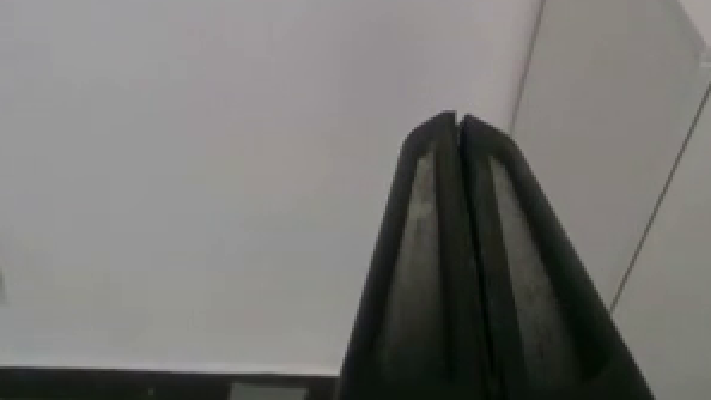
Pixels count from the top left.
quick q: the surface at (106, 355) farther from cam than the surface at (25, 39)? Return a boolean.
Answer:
true
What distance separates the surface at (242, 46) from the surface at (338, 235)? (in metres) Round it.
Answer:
0.21 meters
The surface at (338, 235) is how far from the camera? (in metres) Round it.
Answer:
0.73 meters
